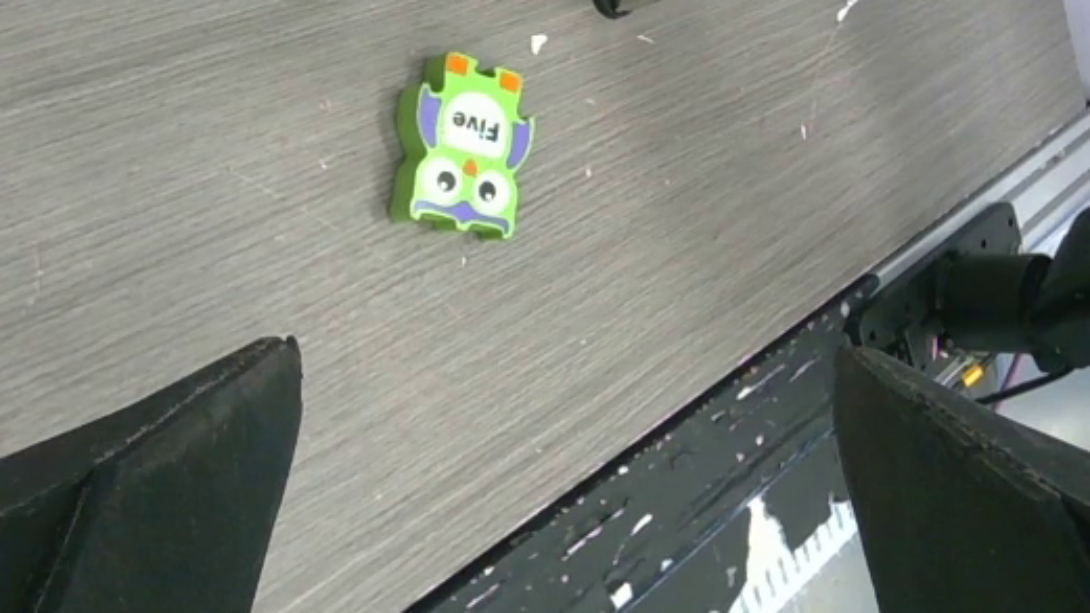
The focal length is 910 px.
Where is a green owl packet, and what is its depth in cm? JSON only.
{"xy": [465, 132], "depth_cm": 36.1}
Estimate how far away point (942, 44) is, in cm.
61.1
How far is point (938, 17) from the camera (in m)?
0.61
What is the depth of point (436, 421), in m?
0.37
